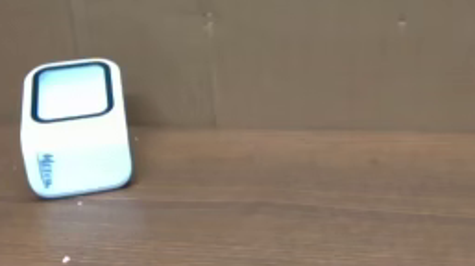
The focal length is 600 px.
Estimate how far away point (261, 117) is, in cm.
64.5
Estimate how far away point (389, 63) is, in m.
0.596
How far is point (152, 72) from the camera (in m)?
0.645
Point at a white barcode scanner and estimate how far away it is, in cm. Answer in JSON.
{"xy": [76, 143], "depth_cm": 50.9}
